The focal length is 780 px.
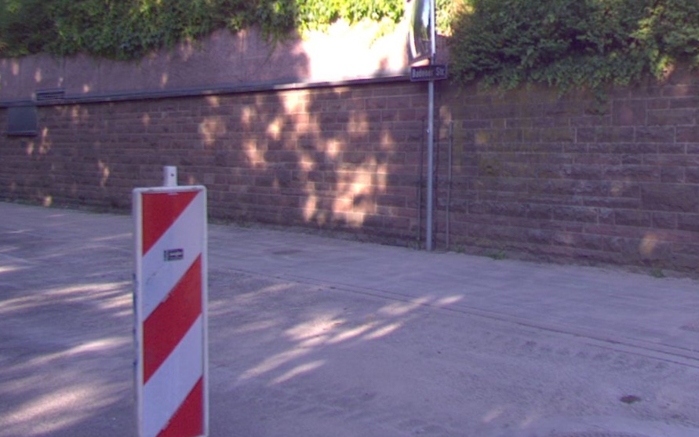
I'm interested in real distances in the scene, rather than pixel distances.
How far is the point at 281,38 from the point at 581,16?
6.77m

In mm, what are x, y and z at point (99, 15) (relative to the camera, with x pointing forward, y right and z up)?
(18866, -5612, 4557)

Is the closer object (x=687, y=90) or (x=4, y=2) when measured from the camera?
(x=687, y=90)

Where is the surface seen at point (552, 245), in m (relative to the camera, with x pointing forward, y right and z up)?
(9.09, 2.40, -0.33)

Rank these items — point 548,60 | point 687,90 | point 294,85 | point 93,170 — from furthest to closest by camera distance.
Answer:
point 93,170 → point 294,85 → point 548,60 → point 687,90

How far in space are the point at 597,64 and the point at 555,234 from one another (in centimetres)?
199

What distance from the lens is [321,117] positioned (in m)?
12.4

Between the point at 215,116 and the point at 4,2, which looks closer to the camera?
the point at 215,116

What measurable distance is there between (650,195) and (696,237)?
67 cm

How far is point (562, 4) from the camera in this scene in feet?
28.1

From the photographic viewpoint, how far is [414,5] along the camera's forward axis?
32.7ft

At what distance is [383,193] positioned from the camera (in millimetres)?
11329

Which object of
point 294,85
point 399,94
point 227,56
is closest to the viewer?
point 399,94

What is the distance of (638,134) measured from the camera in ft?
26.5

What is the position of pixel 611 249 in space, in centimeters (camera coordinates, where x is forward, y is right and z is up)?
(840, 289, -35)

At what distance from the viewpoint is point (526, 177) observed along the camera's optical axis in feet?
30.6

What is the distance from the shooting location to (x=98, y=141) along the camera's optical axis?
17917mm

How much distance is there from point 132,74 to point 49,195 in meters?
3.47

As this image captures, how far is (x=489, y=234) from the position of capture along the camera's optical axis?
9830 millimetres

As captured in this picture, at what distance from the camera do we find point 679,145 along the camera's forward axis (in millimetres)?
7731

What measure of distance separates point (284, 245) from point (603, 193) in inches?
196

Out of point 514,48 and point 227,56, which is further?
point 227,56

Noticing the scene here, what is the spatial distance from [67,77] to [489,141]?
1365 centimetres
